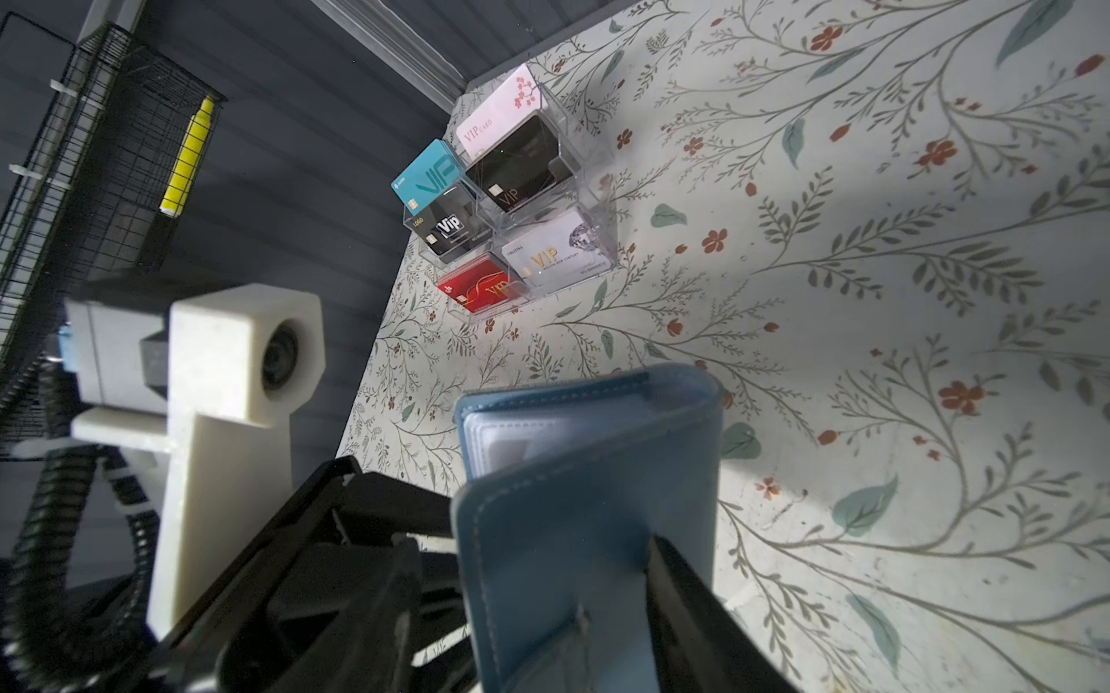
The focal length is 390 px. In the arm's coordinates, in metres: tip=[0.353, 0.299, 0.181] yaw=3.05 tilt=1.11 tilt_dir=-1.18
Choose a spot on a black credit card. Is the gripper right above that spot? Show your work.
Black credit card: at (522, 167)
Spot straight below the gripper: (749, 547)
Gap right in the picture ≈ -0.087 m
Gap up in the picture ≈ 0.259 m
Picture right, in the arm's axes = (cos(yaw), sin(yaw)) = (cos(3.05), sin(3.05)) = (-0.996, 0.091)
Picture up, in the arm's axes = (-sin(yaw), cos(yaw)) = (-0.091, -0.996)
Move = gap right × picture right + gap up × picture up = -0.087 × (-0.996, 0.091) + 0.259 × (-0.091, -0.996) = (0.063, -0.266) m
Goal = tip + move = (0.353, 0.299) + (0.063, -0.266) = (0.416, 0.033) m
Distance to move = √(0.063² + (-0.266)²) = 0.273 m
Lined up (within 0.02 m)? 0.273 ≥ 0.02, so no
